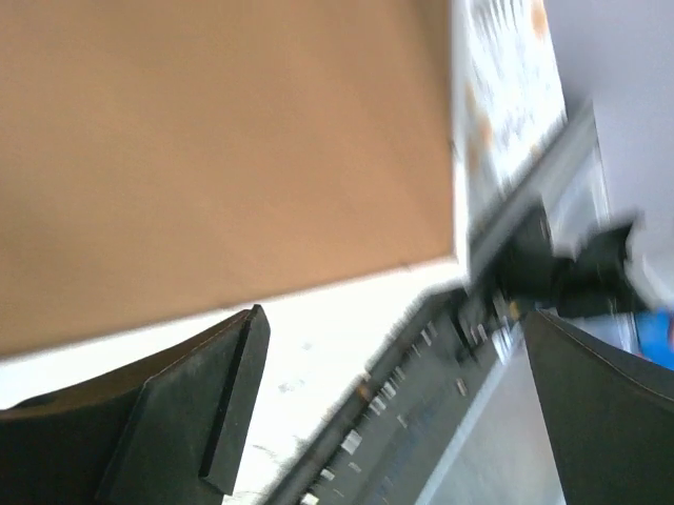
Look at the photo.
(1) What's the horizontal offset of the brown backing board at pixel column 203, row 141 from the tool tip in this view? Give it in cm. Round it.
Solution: 10 cm to the left.
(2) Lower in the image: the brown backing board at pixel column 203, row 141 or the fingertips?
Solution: The fingertips.
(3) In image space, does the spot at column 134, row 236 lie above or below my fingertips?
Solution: Above.
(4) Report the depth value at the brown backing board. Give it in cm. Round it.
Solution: 22 cm.
